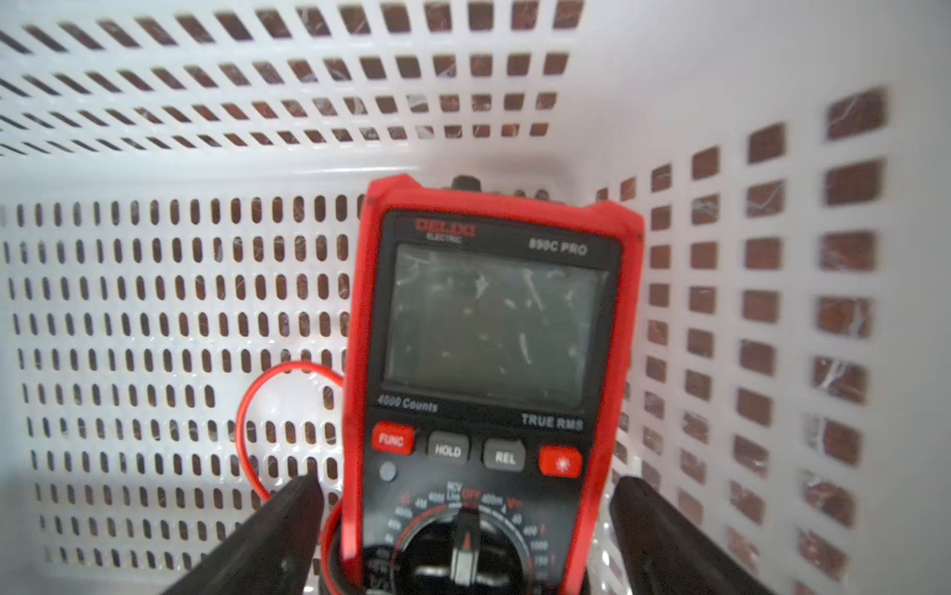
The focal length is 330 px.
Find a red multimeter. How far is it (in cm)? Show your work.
Pixel: (497, 286)
Edges: (346, 378), (619, 413)
Apparent span = √((619 - 346)² + (413 - 378)²) = 275 px
Physical span ≈ 7.8 cm
Distance from the camera = focal length · physical span / apparent span = 330 · 7.8 / 275 = 9.4 cm
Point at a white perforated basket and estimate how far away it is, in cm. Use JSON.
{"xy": [203, 129], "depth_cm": 12.0}
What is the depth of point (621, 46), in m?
0.083
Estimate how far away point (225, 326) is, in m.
0.154
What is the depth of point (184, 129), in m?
0.120
